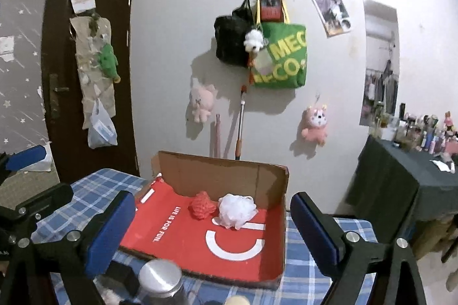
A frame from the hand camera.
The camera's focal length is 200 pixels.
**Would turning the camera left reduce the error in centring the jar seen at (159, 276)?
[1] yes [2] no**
[1] yes

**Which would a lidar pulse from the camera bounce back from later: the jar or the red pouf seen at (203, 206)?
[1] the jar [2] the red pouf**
[2] the red pouf

